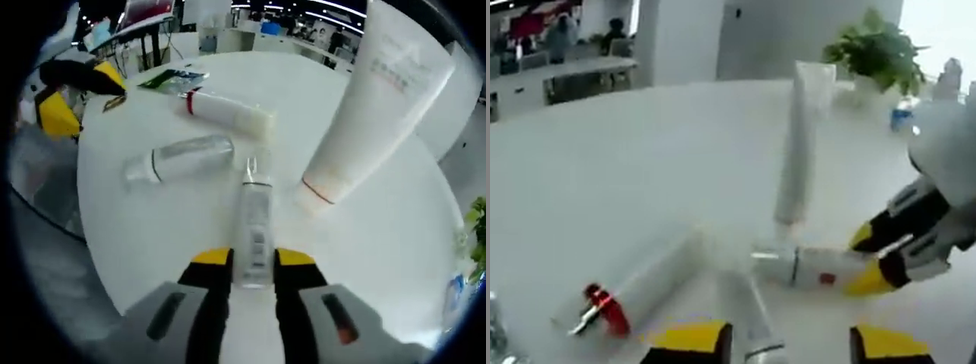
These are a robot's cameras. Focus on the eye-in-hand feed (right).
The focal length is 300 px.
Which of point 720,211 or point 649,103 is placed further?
point 649,103

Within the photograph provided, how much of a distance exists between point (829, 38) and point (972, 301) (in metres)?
2.605

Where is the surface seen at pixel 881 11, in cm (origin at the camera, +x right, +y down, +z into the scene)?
(112.2, -140.7, 188.7)

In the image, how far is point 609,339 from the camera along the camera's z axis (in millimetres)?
200

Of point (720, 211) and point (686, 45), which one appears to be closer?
point (720, 211)

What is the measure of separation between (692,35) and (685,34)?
7.6 cm

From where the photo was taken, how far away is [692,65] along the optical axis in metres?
2.662

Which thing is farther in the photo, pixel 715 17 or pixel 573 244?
pixel 715 17

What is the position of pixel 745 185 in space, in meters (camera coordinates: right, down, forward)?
(0.018, 0.005, 0.425)

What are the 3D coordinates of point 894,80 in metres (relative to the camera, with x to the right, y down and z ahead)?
(0.517, -0.345, 0.833)

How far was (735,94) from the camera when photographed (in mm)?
1013

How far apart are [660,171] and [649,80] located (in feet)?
7.982

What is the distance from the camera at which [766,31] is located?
9.337 feet

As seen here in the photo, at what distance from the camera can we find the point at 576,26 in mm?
3142

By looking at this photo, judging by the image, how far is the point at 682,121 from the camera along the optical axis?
702 mm

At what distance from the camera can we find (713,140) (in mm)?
582

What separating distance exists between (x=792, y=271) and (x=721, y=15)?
285.3 cm

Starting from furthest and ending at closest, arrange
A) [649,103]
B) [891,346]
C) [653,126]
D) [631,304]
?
[649,103], [653,126], [631,304], [891,346]

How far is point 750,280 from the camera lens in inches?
8.95

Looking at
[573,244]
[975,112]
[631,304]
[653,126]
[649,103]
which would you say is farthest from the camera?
[649,103]

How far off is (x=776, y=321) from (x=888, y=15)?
2470 mm

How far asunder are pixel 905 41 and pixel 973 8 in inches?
55.94

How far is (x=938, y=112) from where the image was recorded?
0.491 ft
